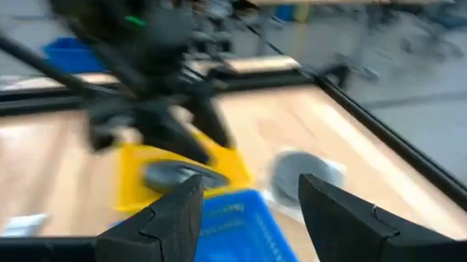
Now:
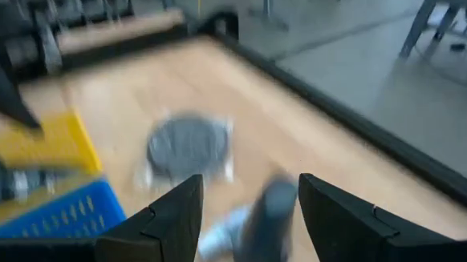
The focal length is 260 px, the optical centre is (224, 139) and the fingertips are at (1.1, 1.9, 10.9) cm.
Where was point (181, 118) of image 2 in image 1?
[301, 155]
